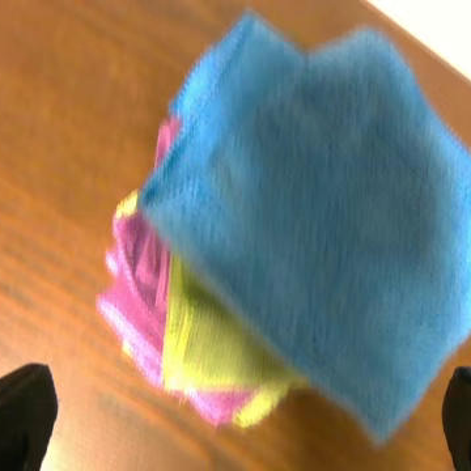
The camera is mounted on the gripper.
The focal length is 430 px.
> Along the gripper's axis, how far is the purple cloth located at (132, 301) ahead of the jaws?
approximately 0.105 m
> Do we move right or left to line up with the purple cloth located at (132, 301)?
left
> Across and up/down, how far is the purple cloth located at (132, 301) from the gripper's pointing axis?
left: 0.055 m, down: 0.050 m
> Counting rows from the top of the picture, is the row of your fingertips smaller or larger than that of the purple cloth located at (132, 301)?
larger
